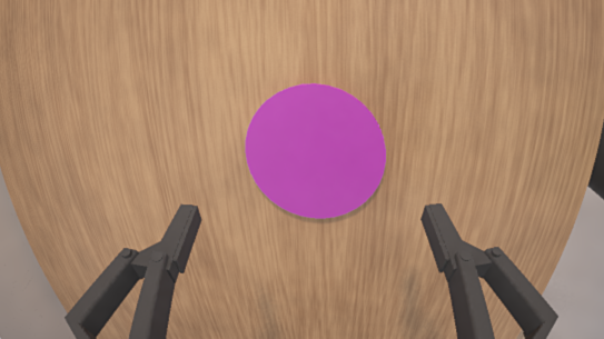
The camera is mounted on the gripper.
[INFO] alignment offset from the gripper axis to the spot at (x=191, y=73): 7.9 centimeters left, 3.7 centimeters up
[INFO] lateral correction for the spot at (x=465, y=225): right
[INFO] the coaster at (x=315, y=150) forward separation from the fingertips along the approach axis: 5.8 centimeters
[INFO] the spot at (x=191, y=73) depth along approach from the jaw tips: 8.8 centimeters
